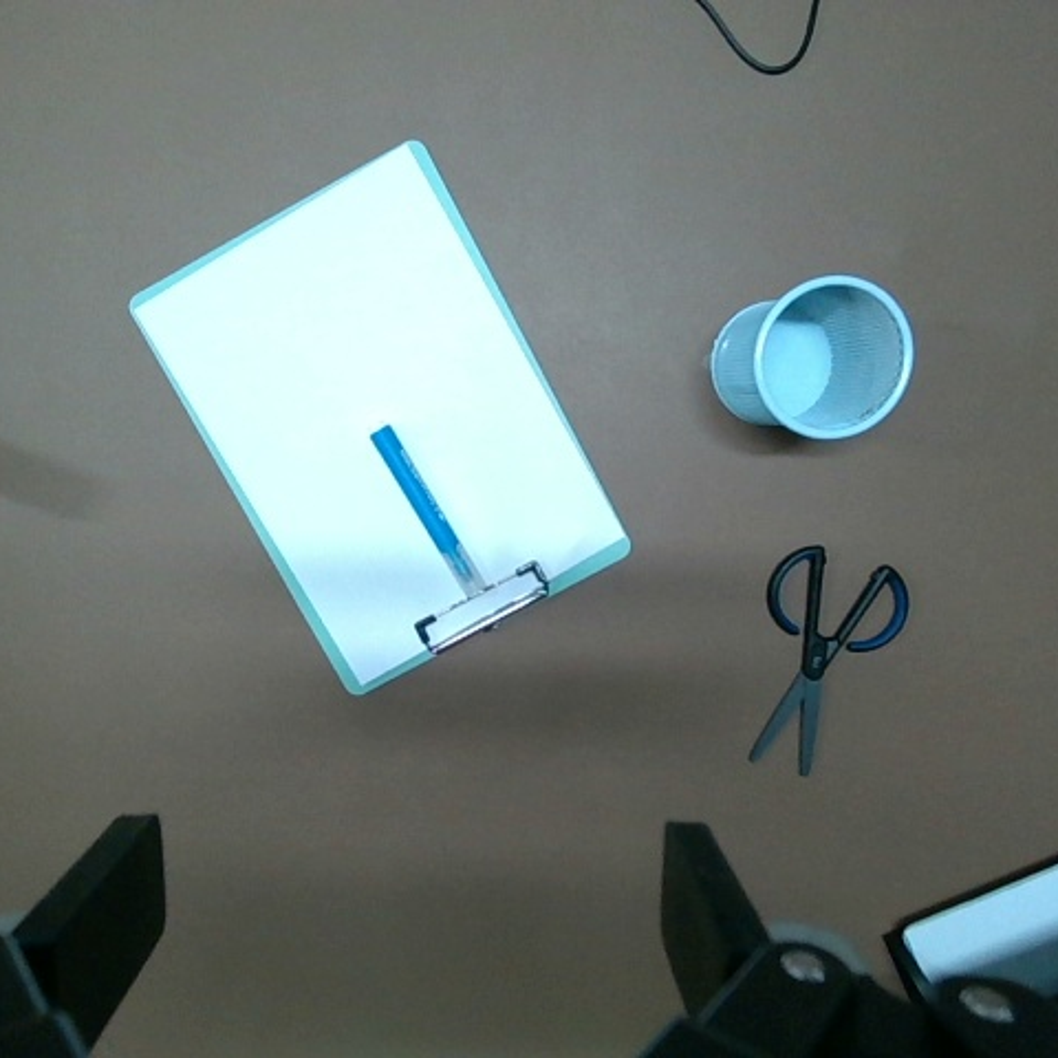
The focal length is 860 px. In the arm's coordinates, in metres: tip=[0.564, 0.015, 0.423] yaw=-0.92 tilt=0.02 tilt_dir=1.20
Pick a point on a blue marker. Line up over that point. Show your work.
Blue marker: pixel (386, 439)
Where the gripper would land: (460, 558)
Gap right in the picture ≈ -0.048 m
Gap up in the picture ≈ 0.081 m
Picture right, in the arm's axes = (cos(yaw), sin(yaw)) = (cos(-0.92), sin(-0.92)) = (0.606, -0.796)
Picture up, in the arm's axes = (-sin(yaw), cos(yaw)) = (0.796, 0.606)
Move = gap right × picture right + gap up × picture up = -0.048 × (0.606, -0.796) + 0.081 × (0.796, 0.606) = (0.035, 0.087) m
Target = tip + move = (0.564, 0.015) + (0.035, 0.087) = (0.599, 0.102) m
Distance to move = √(0.035² + 0.087²) = 0.094 m
Lined up before the move (within 0.02 m)? 0.094 ≥ 0.02, so no
